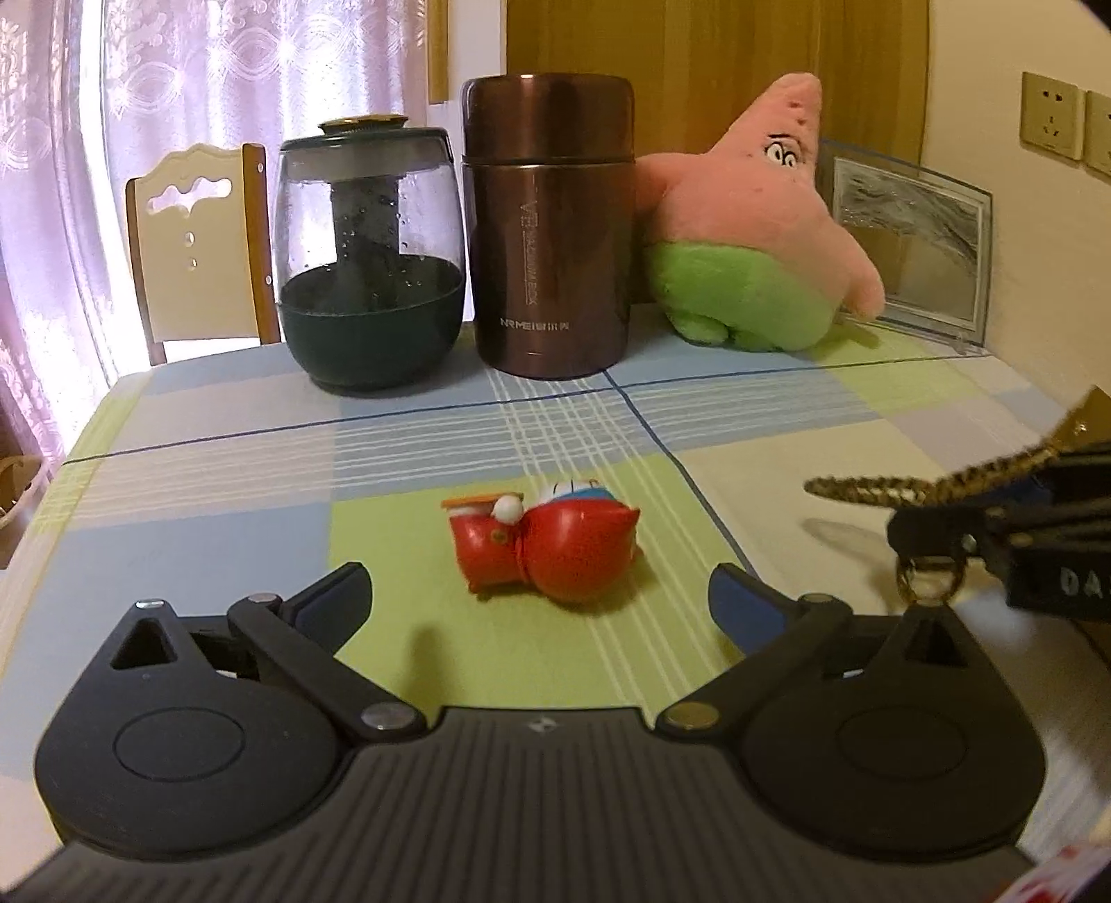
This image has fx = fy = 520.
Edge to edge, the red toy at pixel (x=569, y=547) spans 36 mm.
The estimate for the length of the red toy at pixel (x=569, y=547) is 63 mm.
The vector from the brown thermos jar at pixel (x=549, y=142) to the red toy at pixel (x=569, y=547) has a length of 223 mm.
